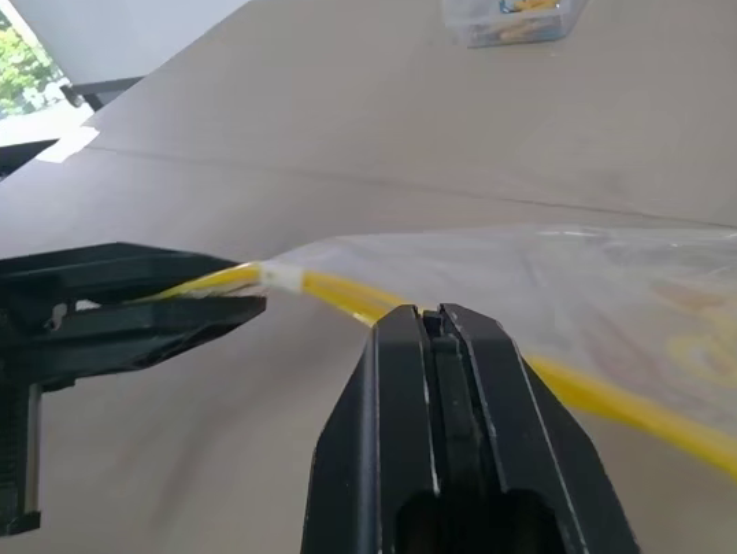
Operator: What's the range from the camera to the spot at 191,508?
Robot: 21.8 centimetres
Operator: Distance, the spot at 259,270 to the spot at 3,435?
Robot: 9.1 centimetres
Operator: Work out how far the spot at 3,435 is from the camera's viewpoint.
Robot: 16.1 centimetres
